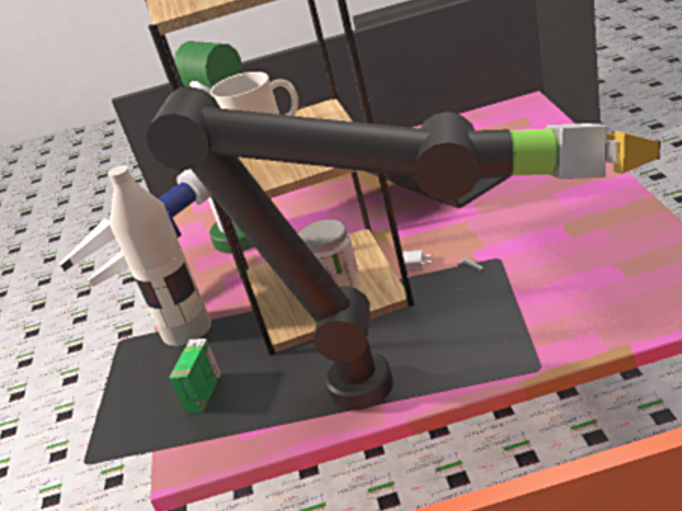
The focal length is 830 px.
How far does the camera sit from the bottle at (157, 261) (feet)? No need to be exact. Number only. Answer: 4
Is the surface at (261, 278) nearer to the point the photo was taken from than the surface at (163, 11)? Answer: nope
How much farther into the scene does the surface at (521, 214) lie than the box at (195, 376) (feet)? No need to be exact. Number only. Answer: 1
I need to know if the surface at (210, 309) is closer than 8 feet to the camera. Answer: yep
